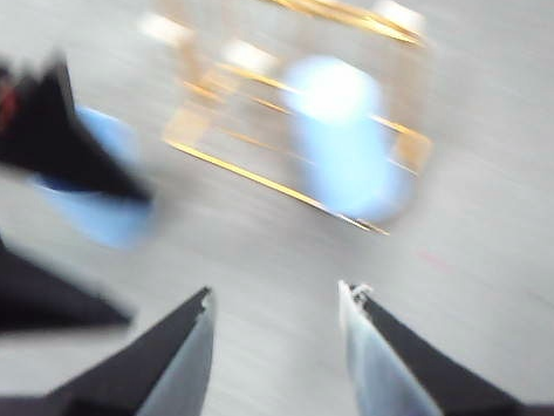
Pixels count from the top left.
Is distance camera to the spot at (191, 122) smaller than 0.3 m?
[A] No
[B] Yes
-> [A] No
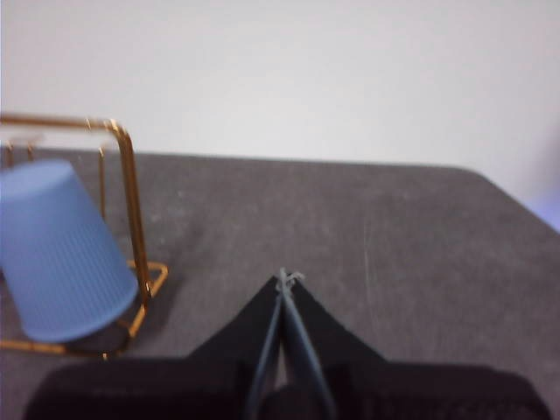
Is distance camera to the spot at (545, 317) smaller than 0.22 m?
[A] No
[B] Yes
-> [A] No
